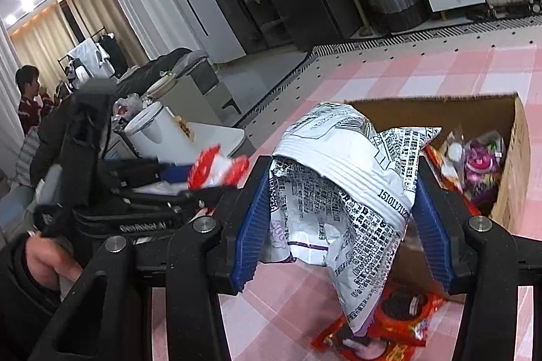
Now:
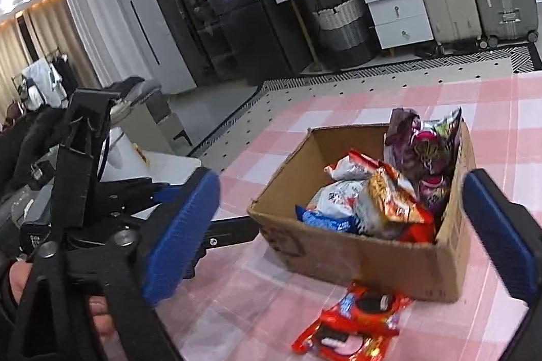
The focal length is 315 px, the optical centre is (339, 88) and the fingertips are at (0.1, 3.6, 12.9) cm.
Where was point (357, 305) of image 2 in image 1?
[383, 307]
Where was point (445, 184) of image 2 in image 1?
[495, 169]
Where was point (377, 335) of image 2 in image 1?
[402, 343]
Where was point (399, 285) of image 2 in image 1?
[432, 286]
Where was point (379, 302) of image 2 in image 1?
[408, 305]
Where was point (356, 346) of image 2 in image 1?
[378, 351]
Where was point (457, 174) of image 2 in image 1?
[510, 156]
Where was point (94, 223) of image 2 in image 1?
[99, 201]
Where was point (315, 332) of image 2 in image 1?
[336, 331]
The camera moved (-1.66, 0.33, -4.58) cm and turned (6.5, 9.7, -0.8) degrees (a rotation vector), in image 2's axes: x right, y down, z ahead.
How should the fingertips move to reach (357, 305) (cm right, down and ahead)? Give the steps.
Match in image 1: (383, 307)
Lens distortion: large, but it has little effect on this depth
Without the rotation = (383, 307) rotated by (-6.5, -9.7, 0.8) degrees = (327, 363)
Disparity in y = 363 - 305 = 58 px
Pixels from centre = 363 - 88 = 275 px
Depth = (focal length * move down - pixels from centre * move ahead) / disparity = (315 * 0.33 - 275 * (-4.58)) / 58 = (103.95 - (-1259.5)) / 58 = 1363.45 / 58 = 23.5 cm
Right of the camera: about 1.6 cm
Down from the camera: about 19.7 cm
Offset = (right, down, depth) - fingertips = (1.6, 19.7, 23.5) - (0.1, 3.6, 12.9) = (1.5, 16.1, 10.6) cm
Would the fingertips close on that exact spot? no
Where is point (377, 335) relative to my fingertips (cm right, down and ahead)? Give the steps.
Match in image 1: (402, 343)
Lens distortion: too large to triangulate
Depth: about 21.2 cm
Right of the camera: about 3.3 cm
Down from the camera: about 21.8 cm
Offset = (right, down, depth) - fingertips = (3.3, 21.8, 21.2) - (0.1, 3.6, 12.9) = (3.2, 18.2, 8.3) cm
Would the fingertips close on that exact spot? no
